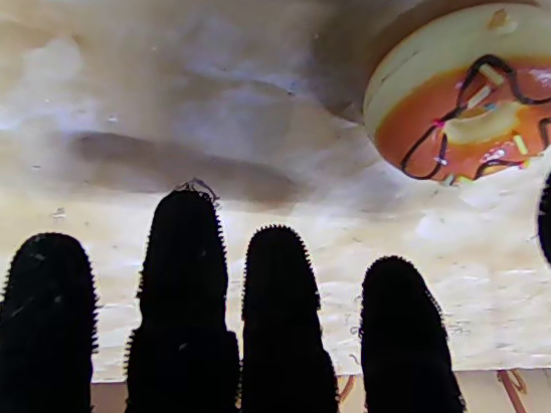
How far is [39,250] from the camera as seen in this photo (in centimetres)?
11.1

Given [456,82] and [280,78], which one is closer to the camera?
[456,82]

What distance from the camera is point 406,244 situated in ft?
0.694

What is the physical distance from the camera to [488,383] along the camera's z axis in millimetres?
453

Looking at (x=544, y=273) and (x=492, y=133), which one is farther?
(x=544, y=273)

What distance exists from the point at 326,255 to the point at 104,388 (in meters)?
0.212

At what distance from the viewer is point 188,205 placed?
0.121 meters

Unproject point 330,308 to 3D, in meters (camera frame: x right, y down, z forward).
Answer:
(0.028, 0.051, 0.274)

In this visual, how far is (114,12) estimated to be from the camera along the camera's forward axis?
10.7cm

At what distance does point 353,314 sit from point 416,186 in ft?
0.427

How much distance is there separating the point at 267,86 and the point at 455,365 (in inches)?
14.66

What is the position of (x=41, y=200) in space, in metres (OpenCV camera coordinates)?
(-0.066, -0.002, 0.164)

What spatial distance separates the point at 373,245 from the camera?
21.1 cm

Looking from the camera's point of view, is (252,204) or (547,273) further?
(547,273)

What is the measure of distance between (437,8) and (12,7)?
0.267 ft

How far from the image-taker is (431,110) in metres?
0.108

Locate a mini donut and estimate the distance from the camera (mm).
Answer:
(479, 108), 108 mm

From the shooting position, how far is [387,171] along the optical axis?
6.42 inches
